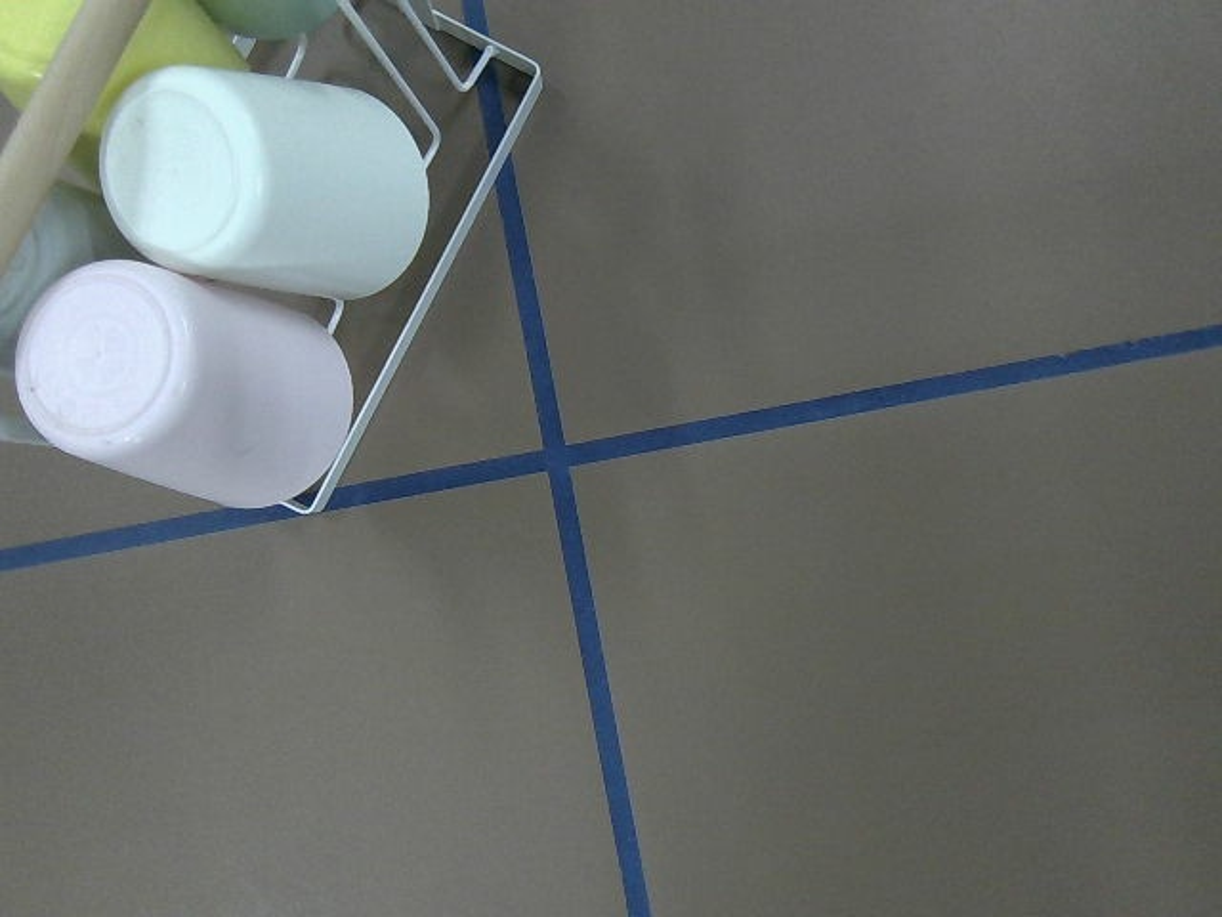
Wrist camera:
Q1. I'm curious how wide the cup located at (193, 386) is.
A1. 5.5 cm.

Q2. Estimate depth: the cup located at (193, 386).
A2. 22.8 cm.

